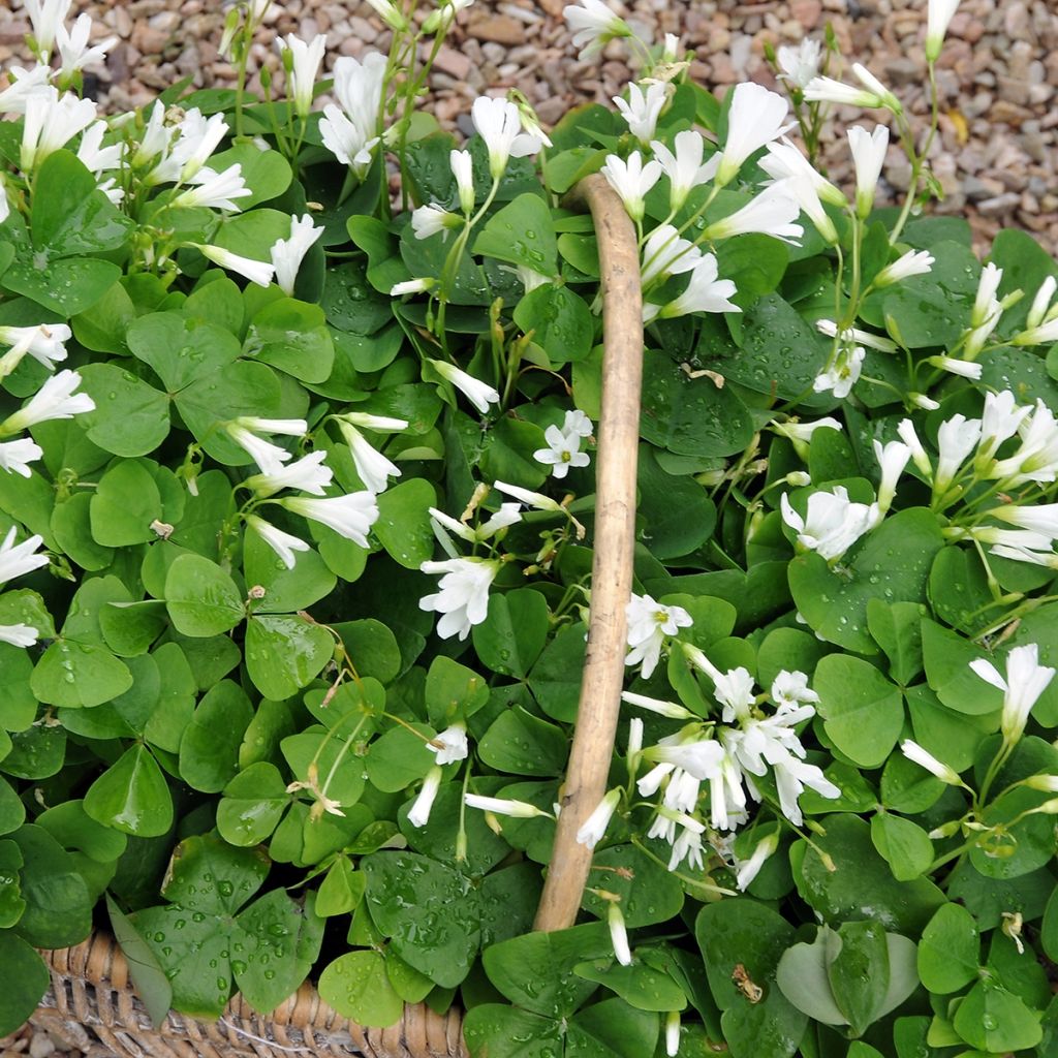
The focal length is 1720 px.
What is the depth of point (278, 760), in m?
0.651
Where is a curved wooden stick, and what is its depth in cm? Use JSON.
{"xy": [609, 549], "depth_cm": 60.0}
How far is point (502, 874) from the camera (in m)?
0.651
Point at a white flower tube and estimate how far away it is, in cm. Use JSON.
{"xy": [750, 126], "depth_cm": 64.4}
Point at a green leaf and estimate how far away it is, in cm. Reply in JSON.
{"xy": [867, 578], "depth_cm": 67.0}
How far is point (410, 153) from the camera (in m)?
0.727
